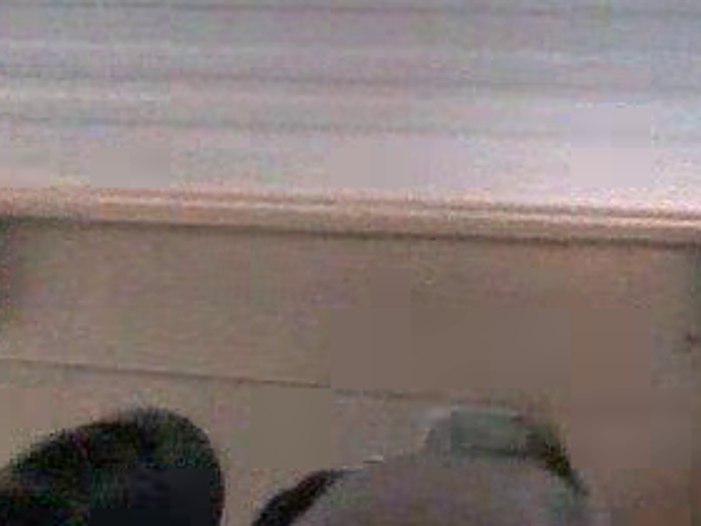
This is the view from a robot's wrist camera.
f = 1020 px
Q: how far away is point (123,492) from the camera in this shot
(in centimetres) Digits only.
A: 8.5
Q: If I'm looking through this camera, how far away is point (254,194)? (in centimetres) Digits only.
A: 46.3
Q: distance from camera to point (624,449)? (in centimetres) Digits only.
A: 49.4
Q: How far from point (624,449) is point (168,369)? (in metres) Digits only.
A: 0.245
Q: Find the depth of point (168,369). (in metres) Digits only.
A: 0.559
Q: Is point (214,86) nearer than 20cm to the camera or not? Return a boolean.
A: False
